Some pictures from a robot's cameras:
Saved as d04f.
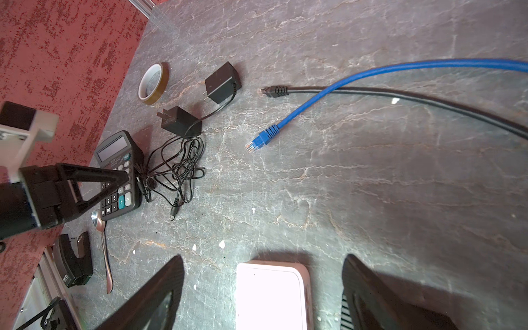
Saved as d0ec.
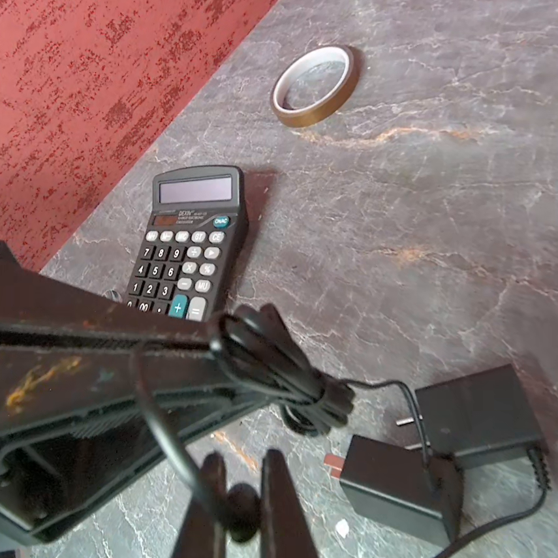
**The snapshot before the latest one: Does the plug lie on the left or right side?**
Left

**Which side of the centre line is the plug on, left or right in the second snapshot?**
Right

